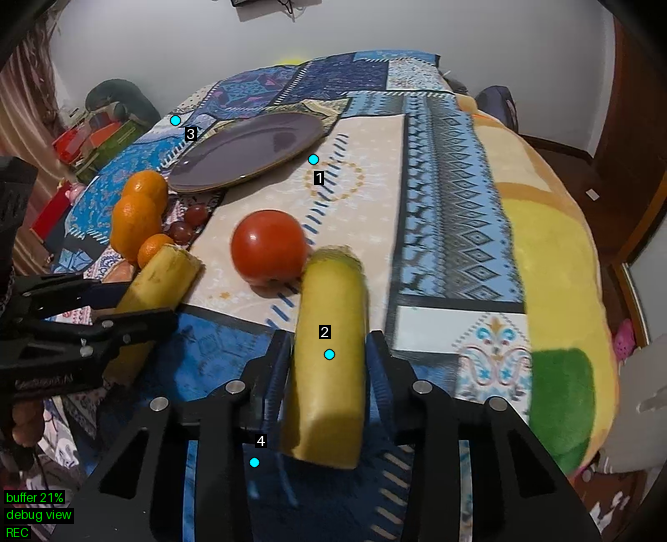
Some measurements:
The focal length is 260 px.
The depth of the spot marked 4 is 10 cm.
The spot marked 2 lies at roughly 10 cm from the camera.
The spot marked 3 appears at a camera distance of 44 cm.
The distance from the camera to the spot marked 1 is 24 cm.
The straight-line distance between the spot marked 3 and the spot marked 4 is 65 cm.
